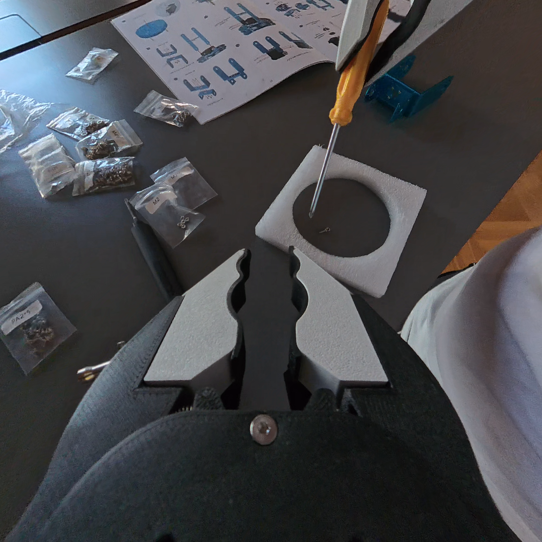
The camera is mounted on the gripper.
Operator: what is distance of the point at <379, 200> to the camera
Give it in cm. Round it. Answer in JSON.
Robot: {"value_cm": 22}
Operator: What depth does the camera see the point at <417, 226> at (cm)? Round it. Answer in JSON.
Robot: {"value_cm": 21}
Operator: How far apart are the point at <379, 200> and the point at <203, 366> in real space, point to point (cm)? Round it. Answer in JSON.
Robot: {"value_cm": 22}
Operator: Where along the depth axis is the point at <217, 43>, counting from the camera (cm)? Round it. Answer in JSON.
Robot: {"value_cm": 31}
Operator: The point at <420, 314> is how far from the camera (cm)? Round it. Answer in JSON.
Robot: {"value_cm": 34}
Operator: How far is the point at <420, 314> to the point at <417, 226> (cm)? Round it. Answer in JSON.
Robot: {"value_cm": 19}
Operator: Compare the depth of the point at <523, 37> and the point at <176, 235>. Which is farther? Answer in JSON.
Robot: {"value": "point at <523, 37>"}
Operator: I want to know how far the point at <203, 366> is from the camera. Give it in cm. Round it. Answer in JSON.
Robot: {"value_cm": 7}
